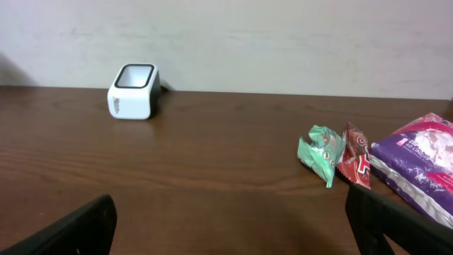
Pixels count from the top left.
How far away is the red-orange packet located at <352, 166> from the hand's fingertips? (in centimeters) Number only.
28.1
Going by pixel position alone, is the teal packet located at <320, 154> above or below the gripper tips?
Above.
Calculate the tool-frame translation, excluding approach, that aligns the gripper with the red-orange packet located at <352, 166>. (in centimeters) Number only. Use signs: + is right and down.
(17.4, 10.8)
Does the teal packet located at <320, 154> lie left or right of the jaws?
right
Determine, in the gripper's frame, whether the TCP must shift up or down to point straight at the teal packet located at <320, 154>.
down
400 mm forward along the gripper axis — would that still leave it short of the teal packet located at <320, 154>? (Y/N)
N.
